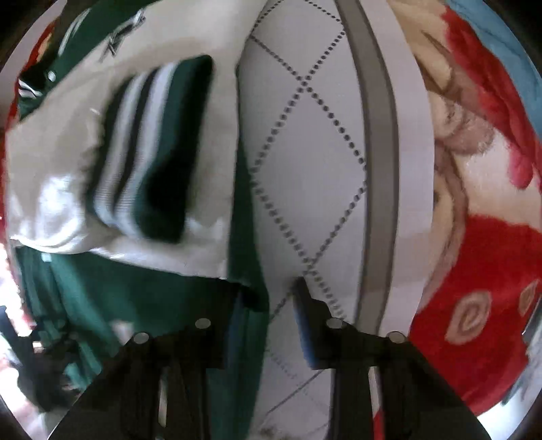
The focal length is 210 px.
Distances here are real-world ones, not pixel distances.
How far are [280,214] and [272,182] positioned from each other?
0.02 meters

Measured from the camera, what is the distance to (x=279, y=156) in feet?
0.33

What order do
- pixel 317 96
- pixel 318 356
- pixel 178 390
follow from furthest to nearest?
pixel 317 96, pixel 318 356, pixel 178 390

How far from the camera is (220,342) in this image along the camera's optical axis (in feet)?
0.21

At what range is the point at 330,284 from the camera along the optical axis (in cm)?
11.4

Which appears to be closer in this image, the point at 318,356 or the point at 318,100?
the point at 318,356

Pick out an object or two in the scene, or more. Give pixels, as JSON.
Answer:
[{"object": "jacket", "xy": [112, 287]}, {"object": "grey band", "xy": [379, 169]}, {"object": "white quilted cover", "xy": [315, 176]}]

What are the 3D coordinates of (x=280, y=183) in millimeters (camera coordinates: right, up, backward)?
(4, 23, -103)

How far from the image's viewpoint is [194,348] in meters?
0.06

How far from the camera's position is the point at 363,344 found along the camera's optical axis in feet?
0.20

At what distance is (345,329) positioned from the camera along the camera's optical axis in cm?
6.9

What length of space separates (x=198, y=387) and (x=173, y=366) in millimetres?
11

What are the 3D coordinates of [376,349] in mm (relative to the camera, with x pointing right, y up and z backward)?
(38, -44, -60)

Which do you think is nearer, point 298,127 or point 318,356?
point 318,356

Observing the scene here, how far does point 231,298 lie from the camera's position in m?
0.09

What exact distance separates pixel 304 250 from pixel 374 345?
0.06m

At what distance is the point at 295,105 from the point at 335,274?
0.10m

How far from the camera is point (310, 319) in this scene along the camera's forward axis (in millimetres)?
83
